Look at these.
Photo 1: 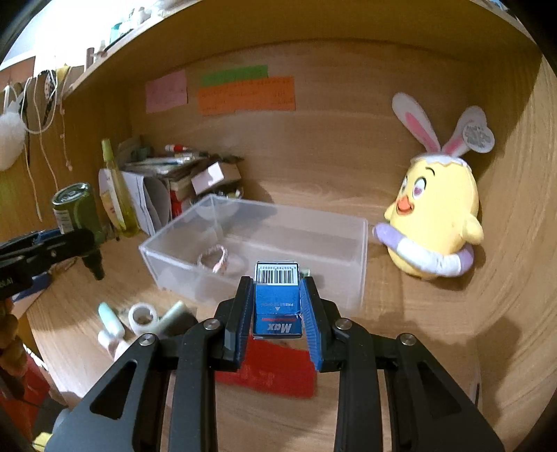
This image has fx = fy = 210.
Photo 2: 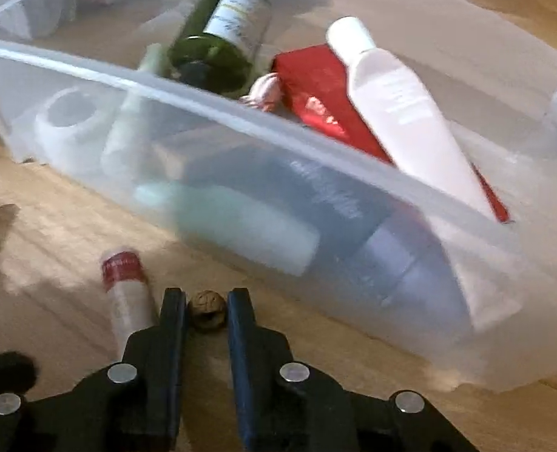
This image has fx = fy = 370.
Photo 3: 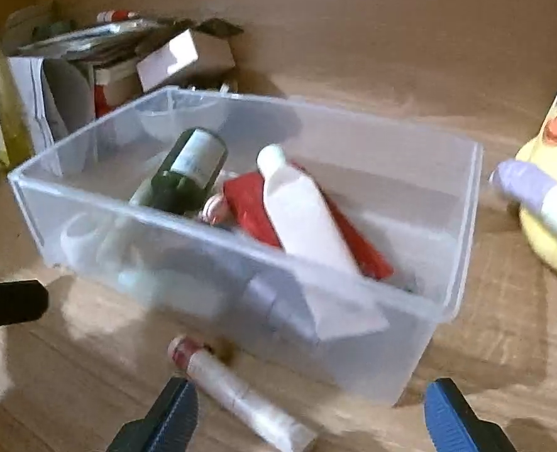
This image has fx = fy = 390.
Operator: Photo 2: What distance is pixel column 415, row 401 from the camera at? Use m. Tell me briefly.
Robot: The camera depth at pixel column 415, row 401 is 0.074 m.
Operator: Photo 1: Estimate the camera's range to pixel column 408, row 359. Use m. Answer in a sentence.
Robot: Pixel column 408, row 359 lies at roughly 0.054 m from the camera.
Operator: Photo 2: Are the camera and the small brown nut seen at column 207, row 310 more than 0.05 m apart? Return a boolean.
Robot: true
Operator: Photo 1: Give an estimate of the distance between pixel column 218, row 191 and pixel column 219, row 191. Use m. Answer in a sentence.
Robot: Taking depth into account, pixel column 218, row 191 and pixel column 219, row 191 are 0.004 m apart.
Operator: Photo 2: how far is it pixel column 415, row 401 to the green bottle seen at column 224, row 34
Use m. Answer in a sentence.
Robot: The vector from pixel column 415, row 401 to the green bottle seen at column 224, row 34 has a length of 0.158 m.
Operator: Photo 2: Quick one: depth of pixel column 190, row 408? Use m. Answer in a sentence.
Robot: Pixel column 190, row 408 appears at a camera distance of 0.108 m.
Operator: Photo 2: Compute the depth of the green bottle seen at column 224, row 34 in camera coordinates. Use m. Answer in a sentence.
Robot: The camera is separated from the green bottle seen at column 224, row 34 by 0.153 m.
